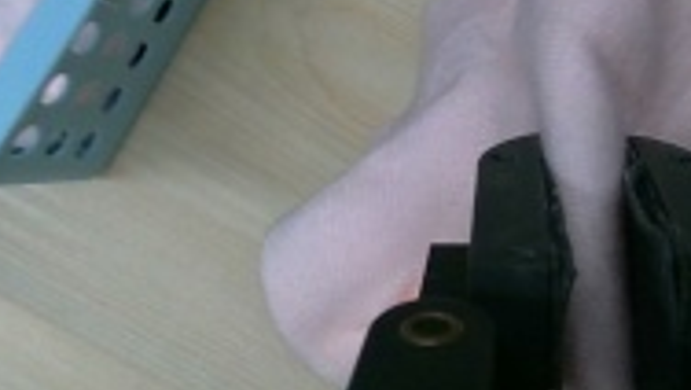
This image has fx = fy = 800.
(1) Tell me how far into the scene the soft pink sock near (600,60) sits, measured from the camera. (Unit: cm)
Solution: About 10.0 cm.
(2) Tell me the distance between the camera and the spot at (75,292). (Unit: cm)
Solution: It's 27.4 cm away.
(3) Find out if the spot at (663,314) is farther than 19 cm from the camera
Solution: no
